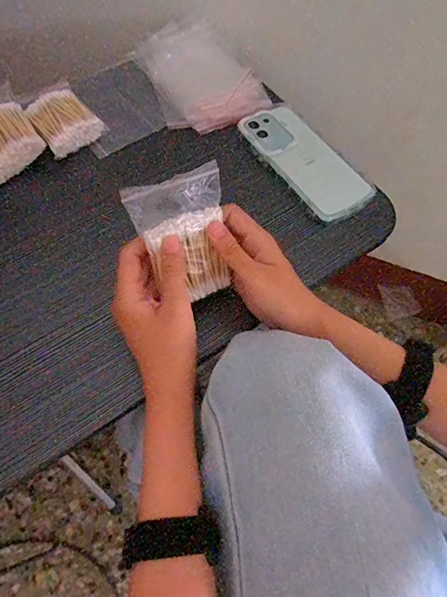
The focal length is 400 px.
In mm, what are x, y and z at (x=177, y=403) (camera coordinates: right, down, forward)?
(-34, 77, 291)

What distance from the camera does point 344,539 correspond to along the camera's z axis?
239mm

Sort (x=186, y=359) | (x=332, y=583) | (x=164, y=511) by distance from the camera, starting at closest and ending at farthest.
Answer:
(x=332, y=583) < (x=164, y=511) < (x=186, y=359)

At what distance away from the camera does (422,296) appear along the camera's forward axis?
0.84 metres

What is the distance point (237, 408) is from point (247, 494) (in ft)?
0.18

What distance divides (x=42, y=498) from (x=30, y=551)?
82mm

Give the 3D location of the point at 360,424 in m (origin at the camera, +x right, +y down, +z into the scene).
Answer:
(0.093, 0.085, 0.268)

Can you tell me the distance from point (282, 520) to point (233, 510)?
3.8 centimetres

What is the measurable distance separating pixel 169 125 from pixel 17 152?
0.17m

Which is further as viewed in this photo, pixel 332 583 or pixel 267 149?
pixel 267 149

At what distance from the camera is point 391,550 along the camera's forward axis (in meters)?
0.25

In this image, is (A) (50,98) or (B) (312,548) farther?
(A) (50,98)

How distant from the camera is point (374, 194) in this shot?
421mm

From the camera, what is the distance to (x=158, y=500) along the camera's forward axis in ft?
0.86

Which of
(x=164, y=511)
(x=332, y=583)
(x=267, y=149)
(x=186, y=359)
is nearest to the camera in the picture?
(x=332, y=583)

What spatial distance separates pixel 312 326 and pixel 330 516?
0.13 m

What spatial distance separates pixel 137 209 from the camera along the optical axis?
302mm

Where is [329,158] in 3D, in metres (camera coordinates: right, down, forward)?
(0.118, -0.155, 0.439)

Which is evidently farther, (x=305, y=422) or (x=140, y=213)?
(x=140, y=213)

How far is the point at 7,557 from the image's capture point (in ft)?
2.25

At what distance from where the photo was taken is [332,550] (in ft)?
0.78

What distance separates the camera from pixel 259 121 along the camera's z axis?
45.7cm

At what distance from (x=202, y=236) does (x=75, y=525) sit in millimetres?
650
